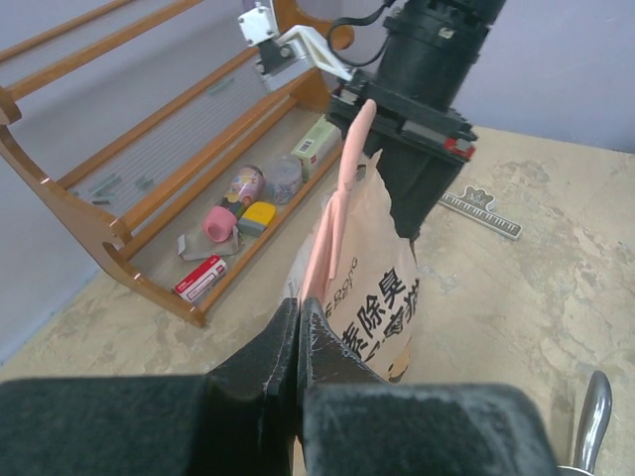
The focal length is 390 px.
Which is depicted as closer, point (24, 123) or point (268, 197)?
point (24, 123)

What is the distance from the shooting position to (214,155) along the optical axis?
454 mm

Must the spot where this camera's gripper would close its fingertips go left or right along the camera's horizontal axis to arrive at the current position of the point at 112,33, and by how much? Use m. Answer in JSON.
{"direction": "left", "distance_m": 0.195}

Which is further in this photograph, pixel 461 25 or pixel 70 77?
pixel 70 77

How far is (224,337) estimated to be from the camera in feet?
1.535

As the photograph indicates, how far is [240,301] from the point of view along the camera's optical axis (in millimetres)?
498

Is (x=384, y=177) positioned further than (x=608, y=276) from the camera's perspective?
No

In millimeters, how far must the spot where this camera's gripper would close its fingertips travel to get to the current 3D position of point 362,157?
157

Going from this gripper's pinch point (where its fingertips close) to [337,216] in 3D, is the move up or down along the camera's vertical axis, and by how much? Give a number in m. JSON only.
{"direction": "up", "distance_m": 0.036}

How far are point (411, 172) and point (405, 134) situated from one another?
3.5 centimetres

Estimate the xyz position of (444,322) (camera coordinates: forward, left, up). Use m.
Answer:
(0.449, -0.142, -0.095)

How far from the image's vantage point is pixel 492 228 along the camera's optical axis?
0.530 metres

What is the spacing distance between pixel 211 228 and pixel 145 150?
132mm

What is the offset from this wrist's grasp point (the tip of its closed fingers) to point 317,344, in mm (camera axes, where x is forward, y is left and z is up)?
(-51, -7, -1)

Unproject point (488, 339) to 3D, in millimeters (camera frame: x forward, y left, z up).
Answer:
(430, -186, -110)

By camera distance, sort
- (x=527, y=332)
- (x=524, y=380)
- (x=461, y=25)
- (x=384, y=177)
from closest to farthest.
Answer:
1. (x=461, y=25)
2. (x=384, y=177)
3. (x=524, y=380)
4. (x=527, y=332)

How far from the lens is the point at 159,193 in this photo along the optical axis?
1.342 feet

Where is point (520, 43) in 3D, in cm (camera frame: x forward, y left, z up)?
(60.2, -31.2, 31.3)

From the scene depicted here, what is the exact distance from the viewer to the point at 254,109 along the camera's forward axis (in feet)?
1.652

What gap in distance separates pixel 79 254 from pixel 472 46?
1.812ft

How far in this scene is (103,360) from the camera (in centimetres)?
46.4

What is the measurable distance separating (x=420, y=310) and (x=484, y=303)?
0.077 m

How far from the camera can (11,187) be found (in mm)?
448

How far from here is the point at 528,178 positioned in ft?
1.935

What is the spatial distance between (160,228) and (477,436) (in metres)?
0.608

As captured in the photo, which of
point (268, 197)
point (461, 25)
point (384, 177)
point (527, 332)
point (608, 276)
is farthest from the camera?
point (268, 197)

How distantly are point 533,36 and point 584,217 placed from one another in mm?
292
